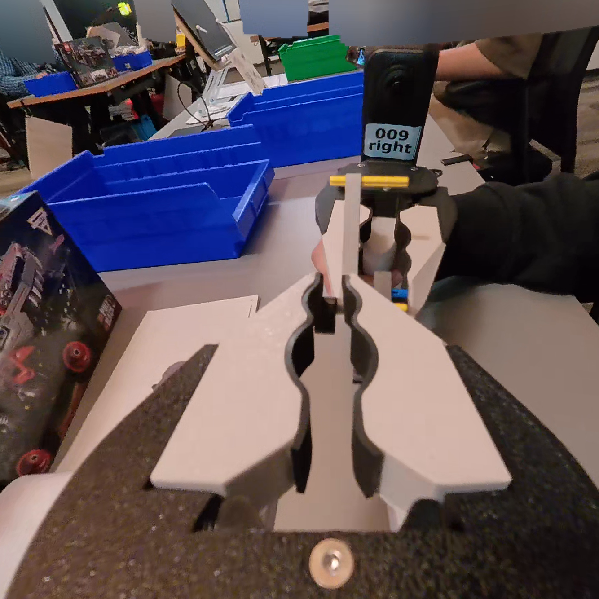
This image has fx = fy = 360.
(1) depth of the grey table at 533,341
(A) 381 millimeters
(B) 269 millimeters
Solution: B
(2) Report the depth value at the spot at pixel 23,134.
(A) 3537 millimeters
(B) 5512 millimeters
Solution: A
(3) Work out how far the spot at pixel 455,103 is from the camera's viewpoint.
(A) 474 millimeters
(B) 978 millimeters
(C) 230 millimeters
Solution: B
(4) Between the grey table at 533,341 and the spot at pixel 23,134, how far is it?
(A) 4419 millimeters
(B) 2101 millimeters
Solution: A
(5) Which sits further from the lens, the beam at 350,229 or the spot at pixel 260,317?
(A) the beam at 350,229
(B) the spot at pixel 260,317
Solution: A
(6) For this image, determine the depth of the spot at pixel 147,96.
(A) 3812 millimeters
(B) 1371 millimeters
(C) 6355 millimeters
(D) 2286 millimeters
Solution: A
